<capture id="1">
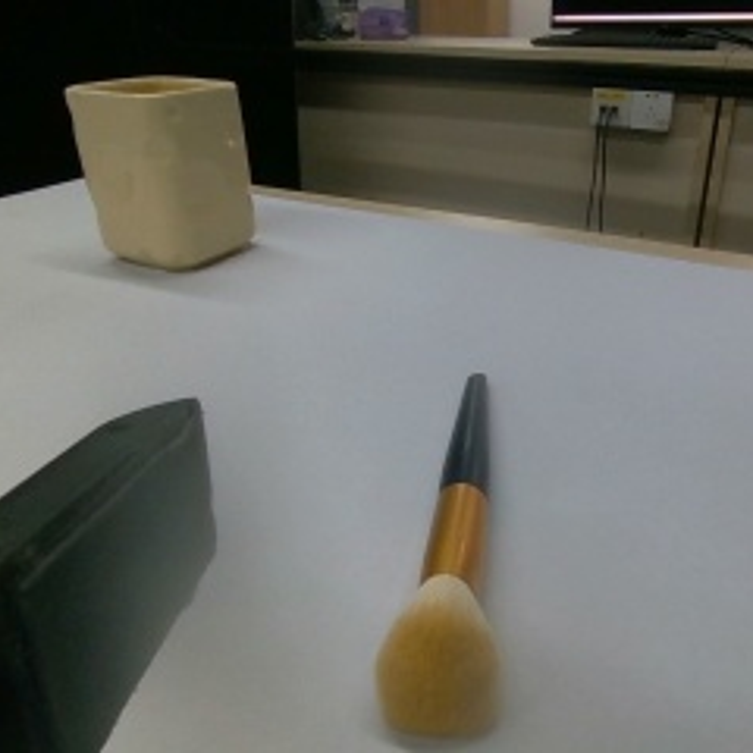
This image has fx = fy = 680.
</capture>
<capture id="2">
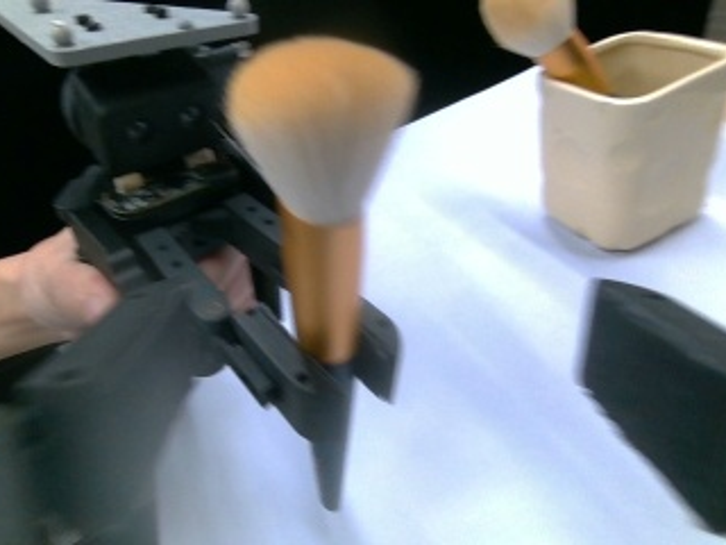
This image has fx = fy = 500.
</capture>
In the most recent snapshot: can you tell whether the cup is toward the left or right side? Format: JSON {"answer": "right"}
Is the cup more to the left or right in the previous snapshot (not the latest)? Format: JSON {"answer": "left"}
